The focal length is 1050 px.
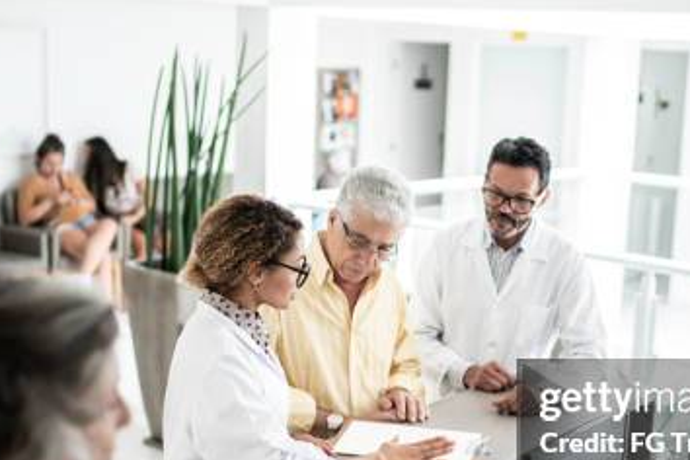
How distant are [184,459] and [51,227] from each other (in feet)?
20.0

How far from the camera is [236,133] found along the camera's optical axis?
607 cm

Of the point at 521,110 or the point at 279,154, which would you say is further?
the point at 521,110

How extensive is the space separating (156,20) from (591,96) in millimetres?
3660

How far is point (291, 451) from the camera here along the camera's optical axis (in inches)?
77.0

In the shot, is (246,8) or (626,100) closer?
(246,8)

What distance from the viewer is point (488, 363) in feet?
9.30

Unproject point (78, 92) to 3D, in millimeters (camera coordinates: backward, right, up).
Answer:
(-8517, -2096, 1080)

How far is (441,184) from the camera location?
18.4ft

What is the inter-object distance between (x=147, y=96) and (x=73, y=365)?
8021 millimetres

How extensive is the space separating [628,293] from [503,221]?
6568mm

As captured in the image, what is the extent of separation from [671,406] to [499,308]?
1.87 ft

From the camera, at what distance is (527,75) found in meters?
11.0

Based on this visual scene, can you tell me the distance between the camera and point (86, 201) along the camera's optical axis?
8166mm

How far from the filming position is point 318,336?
8.60 ft

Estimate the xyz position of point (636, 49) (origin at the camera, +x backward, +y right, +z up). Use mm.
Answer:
(-8264, 2304, 1426)

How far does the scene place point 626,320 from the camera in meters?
7.87

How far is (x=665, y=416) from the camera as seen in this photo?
2.88m

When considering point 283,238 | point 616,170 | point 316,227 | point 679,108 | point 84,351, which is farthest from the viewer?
point 679,108

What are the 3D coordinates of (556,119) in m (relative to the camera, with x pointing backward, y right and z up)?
(-10.93, 2.21, 1.15)

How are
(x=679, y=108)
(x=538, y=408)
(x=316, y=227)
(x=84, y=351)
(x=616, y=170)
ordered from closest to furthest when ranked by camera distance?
(x=84, y=351)
(x=538, y=408)
(x=316, y=227)
(x=616, y=170)
(x=679, y=108)

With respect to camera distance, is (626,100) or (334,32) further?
(334,32)

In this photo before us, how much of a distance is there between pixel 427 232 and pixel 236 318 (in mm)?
4518
